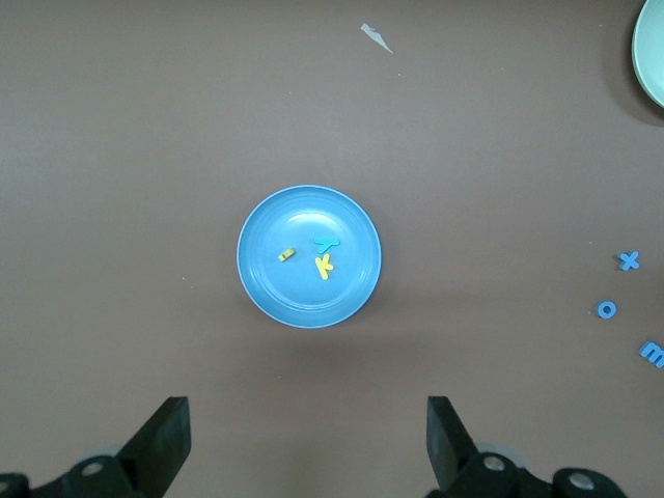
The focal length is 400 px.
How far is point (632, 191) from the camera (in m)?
0.548
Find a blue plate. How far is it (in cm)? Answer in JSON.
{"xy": [301, 215], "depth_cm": 56.0}
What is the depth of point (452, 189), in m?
0.556
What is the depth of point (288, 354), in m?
0.589
